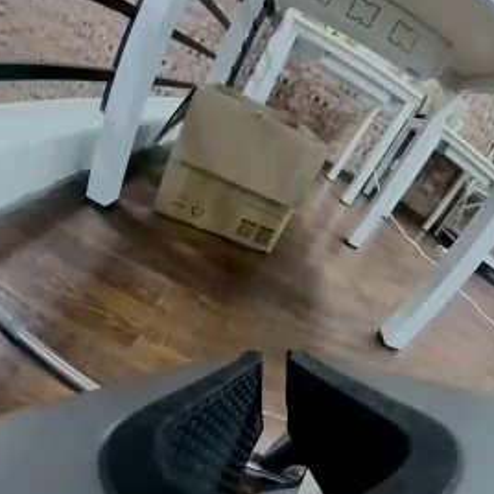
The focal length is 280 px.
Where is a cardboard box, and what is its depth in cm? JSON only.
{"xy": [242, 168], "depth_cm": 54.9}
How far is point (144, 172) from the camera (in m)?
0.735
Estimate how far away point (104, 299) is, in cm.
35.5
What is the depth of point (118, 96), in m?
0.422
